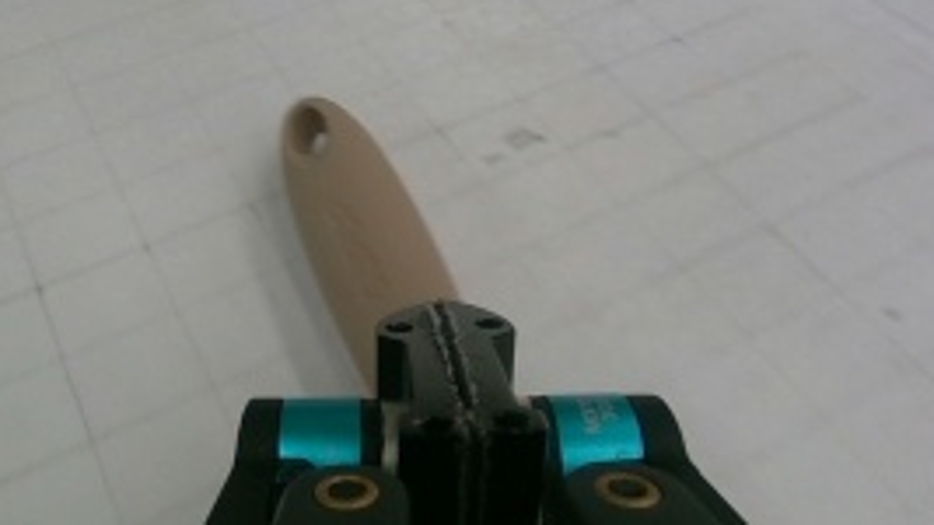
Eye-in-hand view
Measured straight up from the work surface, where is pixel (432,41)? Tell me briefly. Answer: Its height is 0.0 inches.
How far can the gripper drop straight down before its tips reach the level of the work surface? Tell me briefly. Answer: The tips are 1.0 inches up.
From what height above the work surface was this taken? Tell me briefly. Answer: It's 4.9 inches up.
